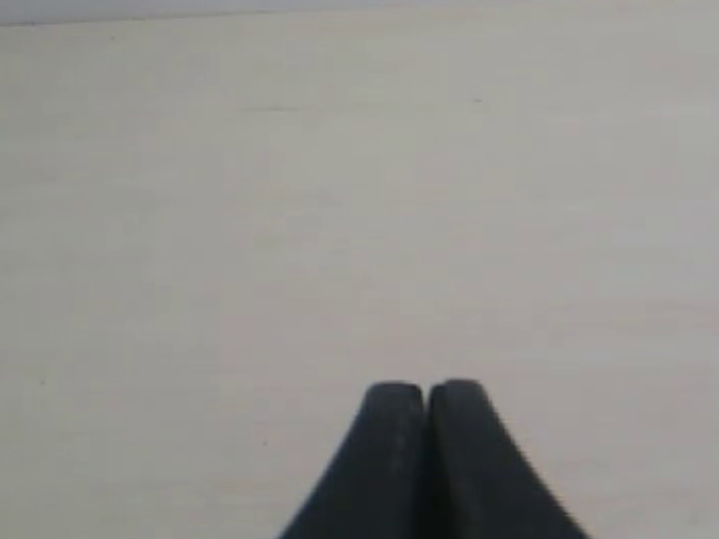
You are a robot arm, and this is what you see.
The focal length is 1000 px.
Q1. Distance of point (619, 493) relative to point (679, 307) (mm)? Leave out the unit.
A1. 103

Q2. Compute the depth of point (679, 307) in camera coordinates. Give it in mm. Leave out the unit.
A2. 415

Q3. How far is point (697, 333) away from point (272, 62) (mm)? Leave out the unit.
A3. 328

Q4. Report the depth value at point (697, 333). Give it in mm. Leave out the unit.
A4. 402

Q5. which one is more distant point (619, 493) or point (715, 331)
A5. point (715, 331)

Q6. What distance separates point (391, 433) from point (715, 331) (mm)? Leave out the unit.
A6. 330

Q7. What is the distance between the camera and point (272, 62) (mm)? Leave out the unit.
A7. 620

